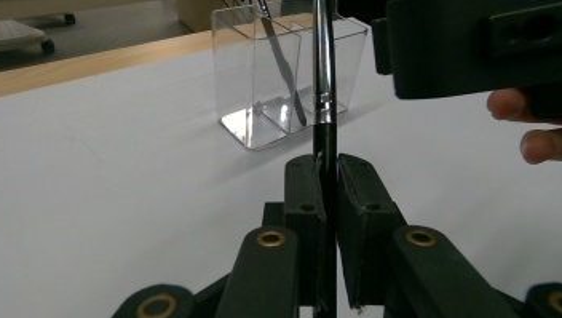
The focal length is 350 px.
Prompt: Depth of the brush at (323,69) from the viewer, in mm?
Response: 92

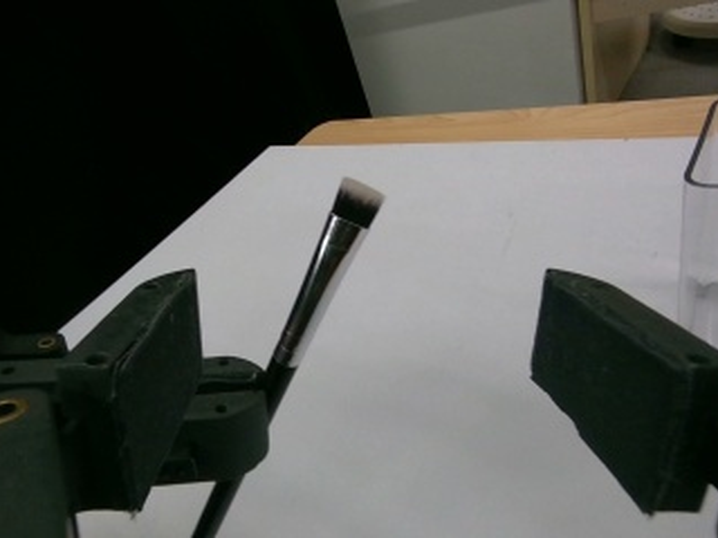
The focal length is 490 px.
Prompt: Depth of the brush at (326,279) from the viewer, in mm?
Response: 113

